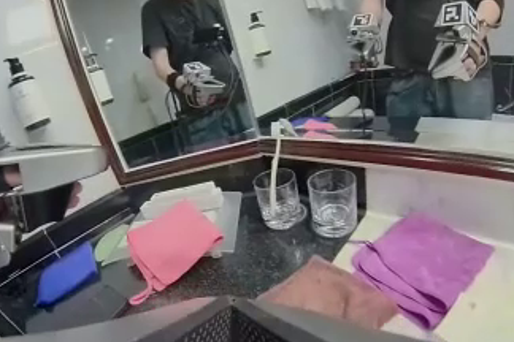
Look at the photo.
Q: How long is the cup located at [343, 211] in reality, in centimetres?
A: Roughly 11.1 cm.
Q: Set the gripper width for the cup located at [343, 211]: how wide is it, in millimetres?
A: Roughly 72 mm.
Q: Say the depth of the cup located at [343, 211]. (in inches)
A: Roughly 14.0 in.
